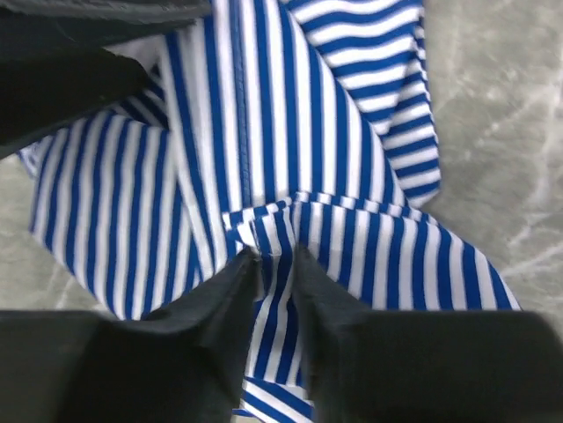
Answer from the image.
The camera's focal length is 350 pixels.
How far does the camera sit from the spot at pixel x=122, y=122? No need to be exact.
approximately 16 cm
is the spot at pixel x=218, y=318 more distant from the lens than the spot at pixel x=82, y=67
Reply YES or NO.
NO
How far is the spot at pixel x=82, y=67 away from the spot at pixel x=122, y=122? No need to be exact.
approximately 3 cm
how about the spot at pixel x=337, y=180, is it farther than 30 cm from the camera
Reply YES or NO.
NO
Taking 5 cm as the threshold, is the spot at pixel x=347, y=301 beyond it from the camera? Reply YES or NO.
YES
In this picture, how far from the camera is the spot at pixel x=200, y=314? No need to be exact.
approximately 8 cm
